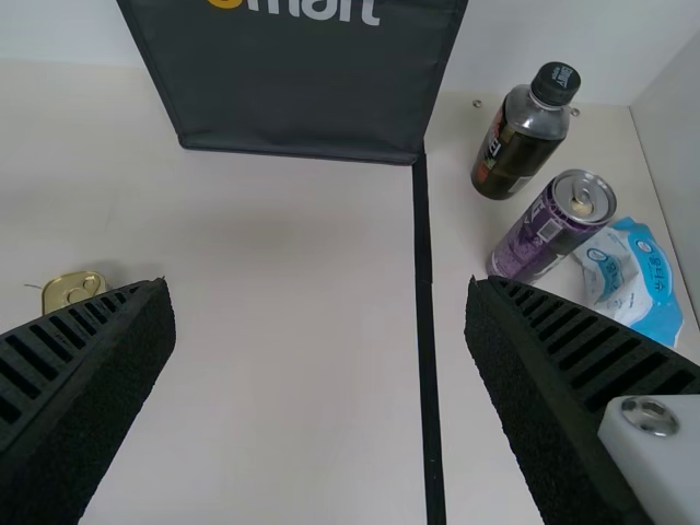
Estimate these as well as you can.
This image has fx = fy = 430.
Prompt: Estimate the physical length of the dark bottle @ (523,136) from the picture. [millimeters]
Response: Around 163 mm long.

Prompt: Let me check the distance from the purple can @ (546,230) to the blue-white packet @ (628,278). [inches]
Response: Around 5 in.

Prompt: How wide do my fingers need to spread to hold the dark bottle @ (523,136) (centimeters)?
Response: Somewhere near 7 cm.

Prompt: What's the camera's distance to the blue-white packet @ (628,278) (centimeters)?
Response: Its depth is about 43 cm.

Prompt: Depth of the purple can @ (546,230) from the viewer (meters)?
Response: The purple can @ (546,230) sits about 0.37 m away.

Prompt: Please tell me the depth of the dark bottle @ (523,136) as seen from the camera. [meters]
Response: It's 0.43 m away.

